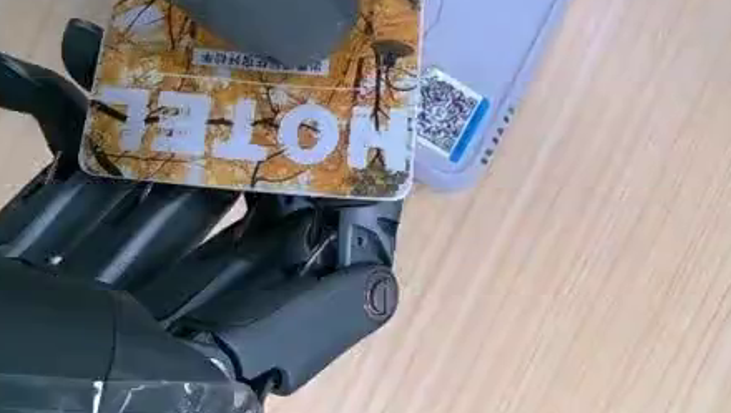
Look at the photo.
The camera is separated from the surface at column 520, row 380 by 0.290 m.
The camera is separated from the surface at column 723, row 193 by 0.302 m.
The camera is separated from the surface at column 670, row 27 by 0.278 m.
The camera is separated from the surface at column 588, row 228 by 0.287 m.
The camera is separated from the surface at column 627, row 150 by 0.285 m.
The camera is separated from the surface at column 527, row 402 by 0.292 m.
